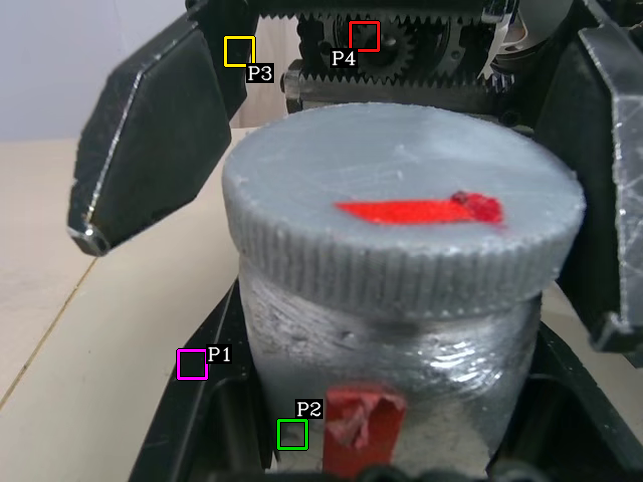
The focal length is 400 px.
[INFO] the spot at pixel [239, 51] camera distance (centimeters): 9.2
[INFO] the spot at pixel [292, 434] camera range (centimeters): 6.3
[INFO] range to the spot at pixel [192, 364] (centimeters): 6.2
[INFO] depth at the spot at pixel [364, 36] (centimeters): 9.1
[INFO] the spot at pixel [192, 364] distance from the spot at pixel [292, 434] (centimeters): 1.9
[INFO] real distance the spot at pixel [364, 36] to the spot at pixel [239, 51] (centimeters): 2.9
